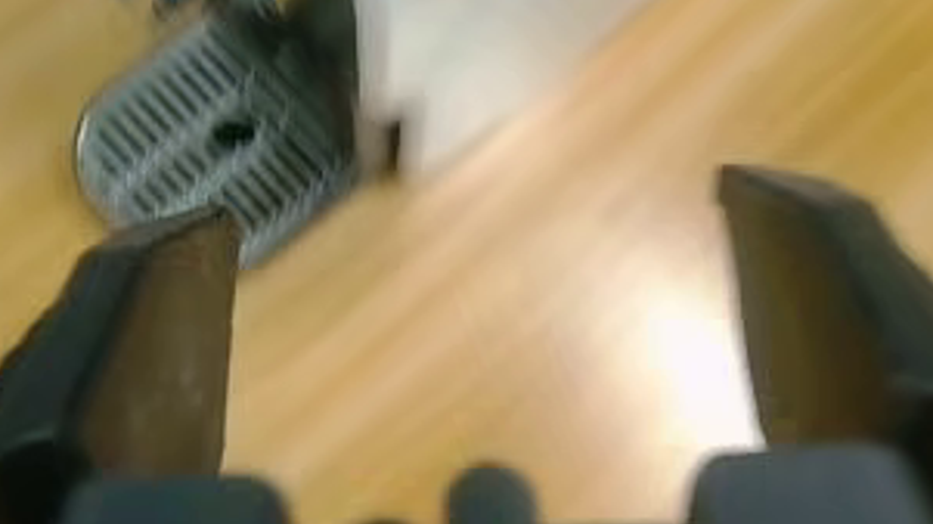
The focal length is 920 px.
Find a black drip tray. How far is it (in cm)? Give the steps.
Location: (206, 125)
Edges: (138, 66), (280, 243)
Size in pixels = √((280 − 138)² + (243 − 66)²) = 227 px
Physical size ≈ 8.2 cm
Distance from the camera = focal length × physical size ÷ size in pixels = 920 × 8.2 ÷ 227 = 33.2 cm
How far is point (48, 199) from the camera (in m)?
0.345
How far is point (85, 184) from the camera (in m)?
0.322
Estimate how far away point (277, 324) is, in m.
0.347
